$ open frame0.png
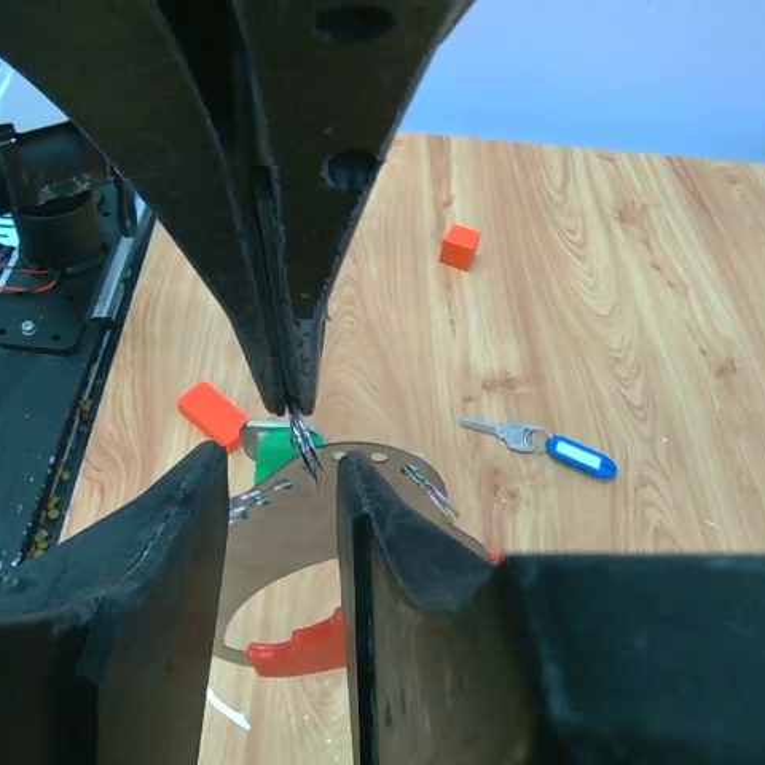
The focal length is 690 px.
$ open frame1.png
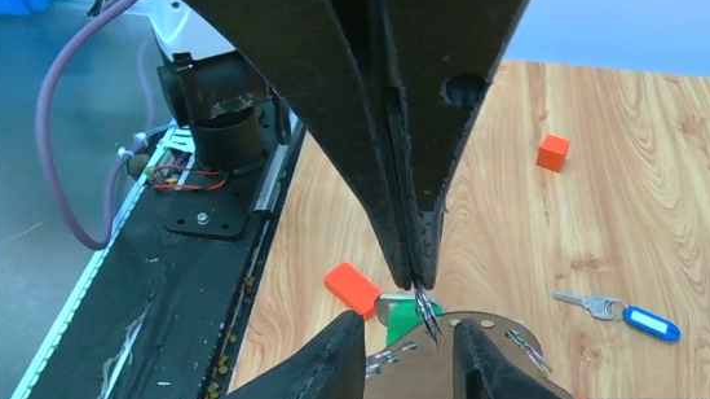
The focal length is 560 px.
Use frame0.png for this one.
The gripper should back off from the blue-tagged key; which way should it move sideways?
Left.
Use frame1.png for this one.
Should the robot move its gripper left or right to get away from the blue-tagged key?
Left.
